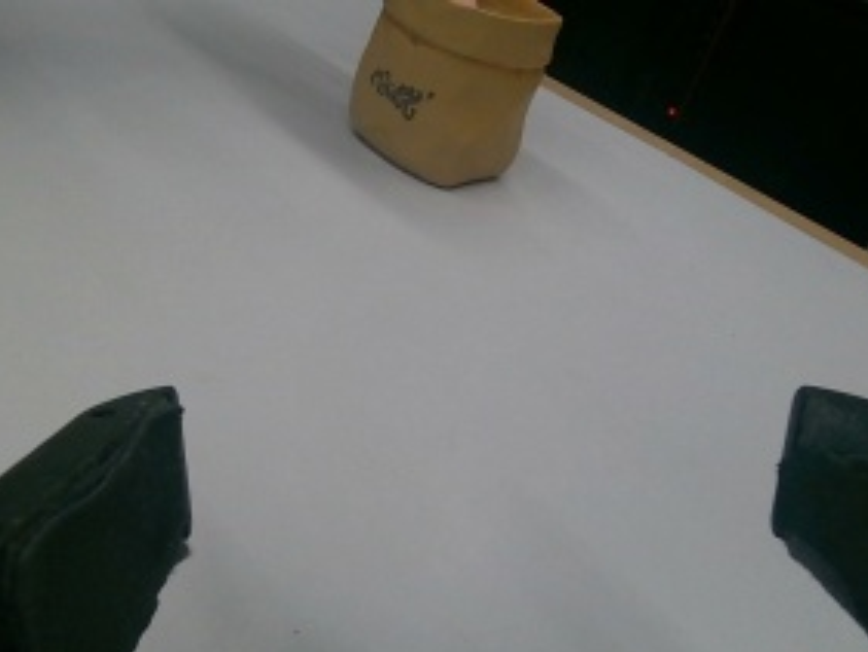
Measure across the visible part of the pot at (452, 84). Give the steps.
Physical size ≈ 7.7 cm
Edges: (366, 51), (526, 107)
Size in pixels = √((526 − 366)² + (107 − 51)²) = 170 px
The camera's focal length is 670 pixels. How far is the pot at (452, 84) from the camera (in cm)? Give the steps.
Distance from the camera = focal length × physical size / size in pixels = 670 × 7.7 / 170 = 30.3 cm
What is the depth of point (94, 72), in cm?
31.4
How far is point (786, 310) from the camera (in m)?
0.307
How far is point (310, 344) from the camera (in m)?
0.206
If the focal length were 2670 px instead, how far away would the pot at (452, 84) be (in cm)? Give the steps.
Distance from the camera = focal length × physical size / size in pixels = 2670 × 7.7 / 170 = 120.9 cm
